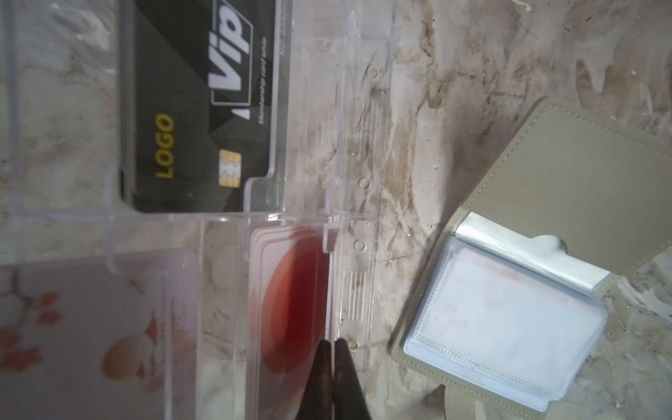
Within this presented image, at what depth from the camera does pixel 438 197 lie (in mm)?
144

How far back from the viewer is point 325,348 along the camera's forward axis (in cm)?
8.7

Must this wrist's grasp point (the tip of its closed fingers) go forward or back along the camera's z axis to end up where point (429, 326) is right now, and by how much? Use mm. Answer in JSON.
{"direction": "forward", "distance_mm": 43}

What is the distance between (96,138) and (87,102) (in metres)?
0.02

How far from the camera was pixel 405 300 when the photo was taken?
0.15 m

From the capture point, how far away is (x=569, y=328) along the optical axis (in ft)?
0.44

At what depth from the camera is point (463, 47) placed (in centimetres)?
13.7

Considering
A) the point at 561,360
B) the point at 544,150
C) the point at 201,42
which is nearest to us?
the point at 201,42

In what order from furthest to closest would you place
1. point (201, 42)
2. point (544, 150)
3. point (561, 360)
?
point (561, 360) > point (544, 150) > point (201, 42)

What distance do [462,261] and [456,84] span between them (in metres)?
0.10

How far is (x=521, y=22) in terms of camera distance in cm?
13.5

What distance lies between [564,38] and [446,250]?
0.13 meters

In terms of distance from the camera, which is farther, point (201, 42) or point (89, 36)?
point (89, 36)

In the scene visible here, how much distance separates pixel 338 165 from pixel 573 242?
13.2 centimetres

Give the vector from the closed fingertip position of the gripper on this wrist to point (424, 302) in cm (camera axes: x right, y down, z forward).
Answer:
(5.5, -0.3, 4.4)

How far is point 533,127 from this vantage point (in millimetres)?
113

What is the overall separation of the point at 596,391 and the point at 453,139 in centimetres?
17.3

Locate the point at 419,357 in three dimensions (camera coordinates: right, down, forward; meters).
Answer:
(0.053, 0.079, 0.143)

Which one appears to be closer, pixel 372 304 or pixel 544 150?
pixel 544 150

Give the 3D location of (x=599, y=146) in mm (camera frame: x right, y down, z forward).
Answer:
(119, -30, 105)

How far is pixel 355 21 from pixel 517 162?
0.12 meters

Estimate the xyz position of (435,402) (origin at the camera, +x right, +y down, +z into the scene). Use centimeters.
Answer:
(6.7, 11.1, 15.2)

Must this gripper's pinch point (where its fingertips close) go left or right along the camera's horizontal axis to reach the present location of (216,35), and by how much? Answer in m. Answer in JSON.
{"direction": "left", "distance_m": 0.033}

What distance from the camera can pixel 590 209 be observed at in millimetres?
115

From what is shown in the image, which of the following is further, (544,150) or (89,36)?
(89,36)

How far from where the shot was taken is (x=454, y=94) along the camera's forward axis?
13.9 cm

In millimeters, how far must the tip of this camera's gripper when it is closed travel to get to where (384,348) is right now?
71
